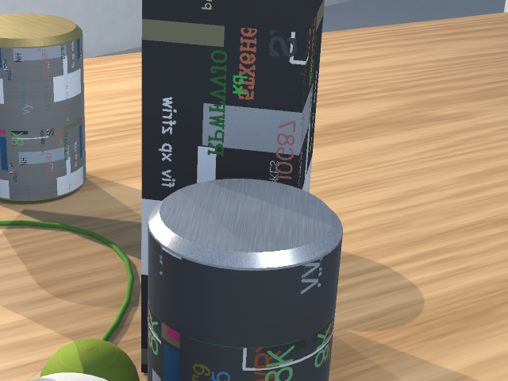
Input: Is the distance from the camera to the spot at pixel [182, 149] greater than the distance to the spot at pixel [390, 321]?
Output: no
Input: What's the camera depth reading for the spot at pixel [360, 338], in centimetres? Tell me briefly.
Output: I'd say 48.6 cm.
Input: What's the 3D distance the spot at pixel [182, 149] to the spot at pixel [157, 255], in centimetres? Tell me briefly.
Output: 6.8 cm
